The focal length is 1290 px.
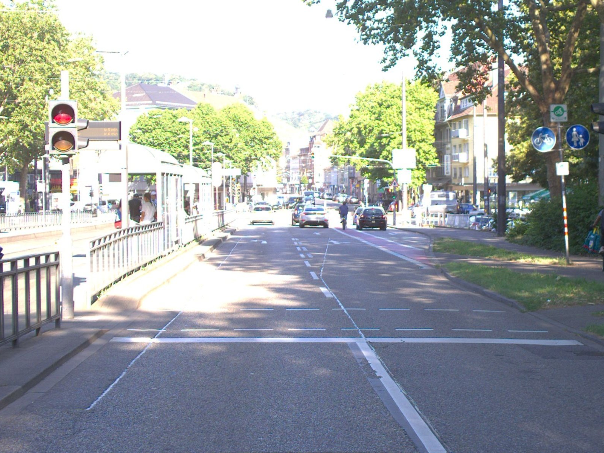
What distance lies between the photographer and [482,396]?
36.4 ft

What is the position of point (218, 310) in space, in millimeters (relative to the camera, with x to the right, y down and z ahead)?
(-1285, 1288, 19978)

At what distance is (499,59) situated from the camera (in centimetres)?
5347

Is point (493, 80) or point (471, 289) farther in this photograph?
point (493, 80)

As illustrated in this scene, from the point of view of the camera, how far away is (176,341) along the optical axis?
50.9 ft

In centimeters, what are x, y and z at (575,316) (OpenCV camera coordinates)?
(399, 131, 1887)

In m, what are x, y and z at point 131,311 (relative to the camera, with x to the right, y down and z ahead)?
(-2.60, 1.28, 19.71)

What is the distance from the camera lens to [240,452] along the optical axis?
8509 millimetres

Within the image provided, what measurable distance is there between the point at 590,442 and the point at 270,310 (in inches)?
447

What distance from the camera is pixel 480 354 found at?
561 inches

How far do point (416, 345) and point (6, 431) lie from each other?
272 inches

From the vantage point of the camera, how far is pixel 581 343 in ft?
51.4

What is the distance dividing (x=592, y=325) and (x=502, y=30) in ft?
113

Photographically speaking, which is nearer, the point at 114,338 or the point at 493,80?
the point at 114,338

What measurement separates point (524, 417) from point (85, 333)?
289 inches

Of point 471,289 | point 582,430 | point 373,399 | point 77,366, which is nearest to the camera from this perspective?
point 582,430

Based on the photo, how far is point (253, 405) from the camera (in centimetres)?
1049

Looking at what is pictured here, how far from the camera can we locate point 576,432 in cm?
935

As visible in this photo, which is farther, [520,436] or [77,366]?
[77,366]

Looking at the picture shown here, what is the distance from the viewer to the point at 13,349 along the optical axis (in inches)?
548

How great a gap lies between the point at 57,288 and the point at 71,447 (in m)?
7.57

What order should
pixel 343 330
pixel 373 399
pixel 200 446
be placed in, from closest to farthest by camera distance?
pixel 200 446 < pixel 373 399 < pixel 343 330

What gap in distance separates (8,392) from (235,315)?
8.62 meters
